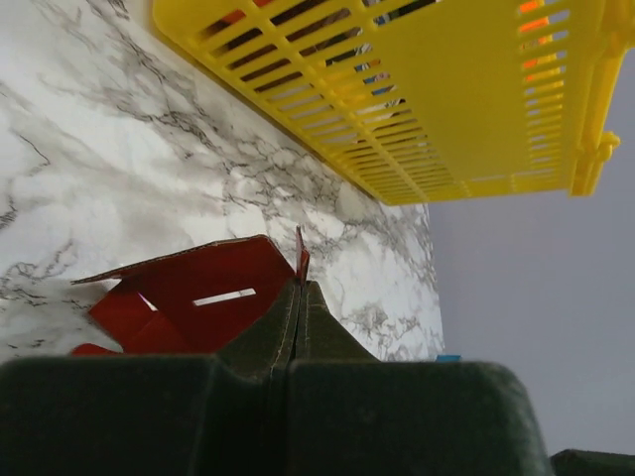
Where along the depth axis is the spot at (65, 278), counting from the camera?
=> 16.3 centimetres, roughly.
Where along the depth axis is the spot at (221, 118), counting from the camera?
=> 27.0 centimetres, roughly.
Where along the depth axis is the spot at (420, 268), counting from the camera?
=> 66.7 centimetres, roughly.
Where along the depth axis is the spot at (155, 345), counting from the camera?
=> 18.2 centimetres, roughly.
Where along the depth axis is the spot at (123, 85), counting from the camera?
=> 20.4 centimetres, roughly.
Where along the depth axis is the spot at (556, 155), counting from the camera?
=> 34.5 centimetres, roughly.
